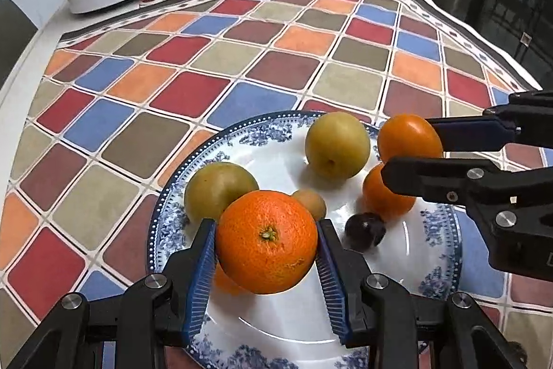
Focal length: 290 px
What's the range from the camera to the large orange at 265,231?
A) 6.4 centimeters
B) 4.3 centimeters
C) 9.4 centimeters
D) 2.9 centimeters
C
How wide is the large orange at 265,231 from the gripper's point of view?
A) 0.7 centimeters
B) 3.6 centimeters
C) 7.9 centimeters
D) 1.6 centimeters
B
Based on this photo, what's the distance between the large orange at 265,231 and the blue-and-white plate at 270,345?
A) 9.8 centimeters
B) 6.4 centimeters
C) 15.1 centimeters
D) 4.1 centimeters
A
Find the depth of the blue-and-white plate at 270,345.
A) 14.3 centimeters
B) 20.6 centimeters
A
